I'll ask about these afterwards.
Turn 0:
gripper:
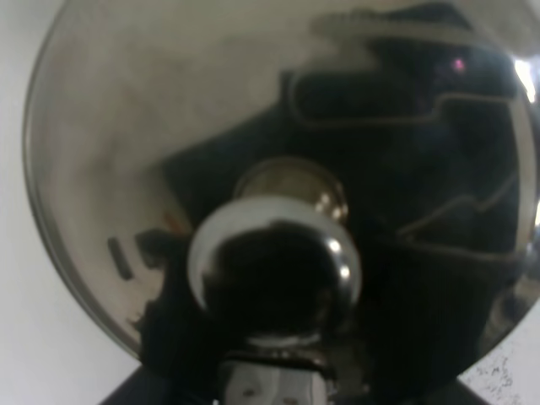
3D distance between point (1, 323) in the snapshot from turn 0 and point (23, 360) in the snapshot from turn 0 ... 1.7 cm
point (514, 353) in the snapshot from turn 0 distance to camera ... 17.2 cm
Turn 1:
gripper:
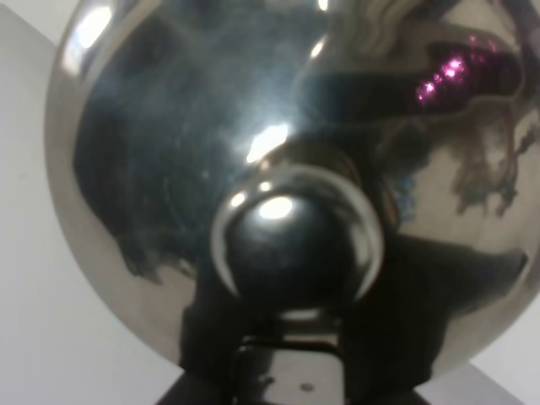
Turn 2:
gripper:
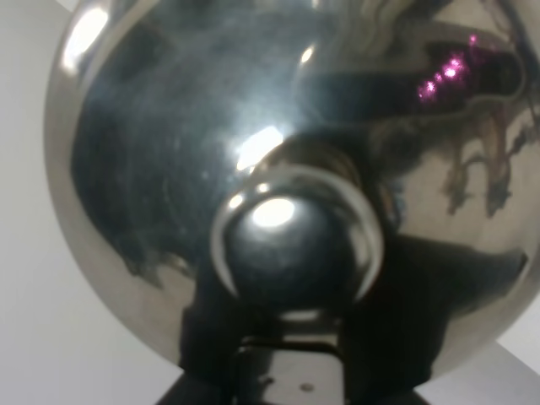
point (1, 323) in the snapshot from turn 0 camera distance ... 19.3 cm
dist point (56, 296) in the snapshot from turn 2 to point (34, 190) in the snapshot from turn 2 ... 8.2 cm
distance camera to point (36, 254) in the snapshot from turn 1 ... 37.1 cm
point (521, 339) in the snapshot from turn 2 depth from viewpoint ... 33.2 cm
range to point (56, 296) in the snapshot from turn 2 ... 36.1 cm
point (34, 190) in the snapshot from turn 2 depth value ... 38.2 cm
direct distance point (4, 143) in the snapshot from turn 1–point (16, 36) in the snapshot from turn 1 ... 9.0 cm
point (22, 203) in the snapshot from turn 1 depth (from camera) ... 38.2 cm
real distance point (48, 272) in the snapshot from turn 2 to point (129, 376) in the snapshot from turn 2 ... 9.3 cm
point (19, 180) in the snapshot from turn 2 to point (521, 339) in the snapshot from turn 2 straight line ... 36.6 cm
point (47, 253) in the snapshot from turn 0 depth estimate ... 17.4 cm
